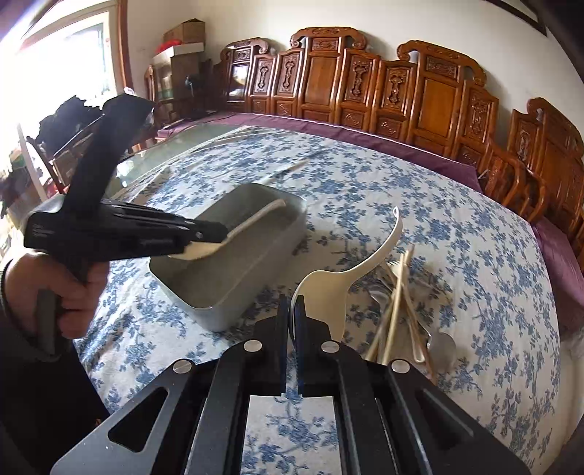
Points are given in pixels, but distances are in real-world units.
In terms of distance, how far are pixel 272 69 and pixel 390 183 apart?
1.373 meters

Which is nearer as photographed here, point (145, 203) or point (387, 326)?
point (387, 326)

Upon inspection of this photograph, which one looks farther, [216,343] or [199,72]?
[199,72]

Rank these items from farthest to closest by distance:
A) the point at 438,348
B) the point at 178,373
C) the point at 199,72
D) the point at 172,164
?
1. the point at 199,72
2. the point at 172,164
3. the point at 438,348
4. the point at 178,373

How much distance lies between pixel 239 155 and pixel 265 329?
558 millimetres

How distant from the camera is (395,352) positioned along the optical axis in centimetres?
20.5

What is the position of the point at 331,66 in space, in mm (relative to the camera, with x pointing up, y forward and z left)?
(1076, 1012, -243)

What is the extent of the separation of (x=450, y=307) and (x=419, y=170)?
0.423m

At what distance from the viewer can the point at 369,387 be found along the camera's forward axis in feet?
0.185

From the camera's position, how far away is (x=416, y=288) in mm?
263

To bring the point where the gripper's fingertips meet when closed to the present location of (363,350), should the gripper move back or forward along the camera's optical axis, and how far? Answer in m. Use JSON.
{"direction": "forward", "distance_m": 0.082}

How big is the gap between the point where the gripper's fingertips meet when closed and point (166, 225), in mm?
98

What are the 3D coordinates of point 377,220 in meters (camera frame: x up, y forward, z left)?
(0.045, 0.361, -0.147)

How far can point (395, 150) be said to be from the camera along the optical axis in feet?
2.950

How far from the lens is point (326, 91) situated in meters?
1.109

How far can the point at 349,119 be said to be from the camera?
1.128 metres

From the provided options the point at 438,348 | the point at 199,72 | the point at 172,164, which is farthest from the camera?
the point at 199,72

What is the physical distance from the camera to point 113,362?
0.600 feet

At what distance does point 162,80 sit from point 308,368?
217.8 centimetres

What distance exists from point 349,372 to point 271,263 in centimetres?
20.3

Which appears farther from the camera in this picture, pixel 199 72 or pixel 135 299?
pixel 199 72

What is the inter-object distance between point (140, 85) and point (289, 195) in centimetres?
215.2

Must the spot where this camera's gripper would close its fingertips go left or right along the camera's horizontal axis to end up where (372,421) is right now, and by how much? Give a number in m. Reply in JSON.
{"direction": "right", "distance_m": 0.021}

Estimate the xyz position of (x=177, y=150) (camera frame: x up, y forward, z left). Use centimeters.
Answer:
(32.8, 64.7, 38.7)

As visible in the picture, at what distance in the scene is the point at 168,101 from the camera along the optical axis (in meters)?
1.302

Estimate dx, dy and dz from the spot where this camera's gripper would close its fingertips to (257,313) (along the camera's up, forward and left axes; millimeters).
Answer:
(-39, 117, 38)

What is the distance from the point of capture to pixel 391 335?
0.207 metres
